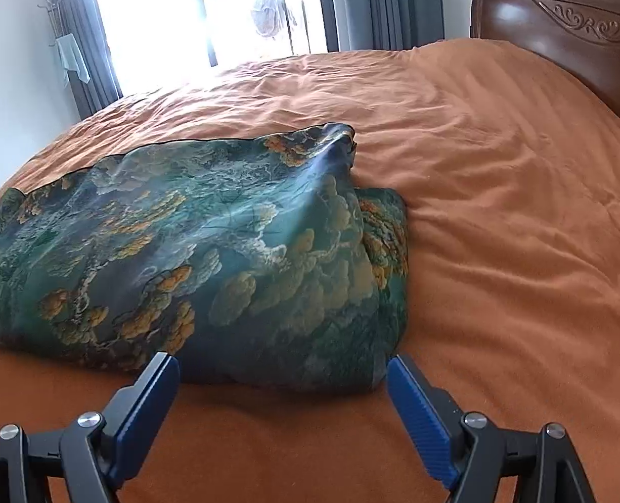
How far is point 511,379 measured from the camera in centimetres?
15.0

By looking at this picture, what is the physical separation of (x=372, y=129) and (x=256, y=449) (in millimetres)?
457

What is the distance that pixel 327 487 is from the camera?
0.395 feet

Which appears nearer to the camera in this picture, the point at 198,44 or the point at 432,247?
the point at 432,247

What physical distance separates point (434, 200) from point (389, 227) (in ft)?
0.317

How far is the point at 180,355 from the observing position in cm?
15.3

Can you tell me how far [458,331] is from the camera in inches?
7.26

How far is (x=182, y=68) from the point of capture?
7.384 ft

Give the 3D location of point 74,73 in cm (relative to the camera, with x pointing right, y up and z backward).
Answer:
(-178.6, 144.4, -158.5)

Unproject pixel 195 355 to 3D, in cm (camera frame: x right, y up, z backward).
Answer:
(-6.1, -5.7, -15.3)

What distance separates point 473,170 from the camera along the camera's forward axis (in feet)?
1.111

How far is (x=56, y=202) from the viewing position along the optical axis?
0.284 meters

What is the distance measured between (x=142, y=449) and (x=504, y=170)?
1.443ft

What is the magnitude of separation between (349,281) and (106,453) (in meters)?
0.143

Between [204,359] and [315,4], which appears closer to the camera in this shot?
[204,359]

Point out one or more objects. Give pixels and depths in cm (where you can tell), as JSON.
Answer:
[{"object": "orange bedspread", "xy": [515, 234], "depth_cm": 25.0}, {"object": "garment", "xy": [186, 264], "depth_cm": 17.2}, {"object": "dark wooden headboard", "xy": [591, 52]}]

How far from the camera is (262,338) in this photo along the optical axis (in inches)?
6.06
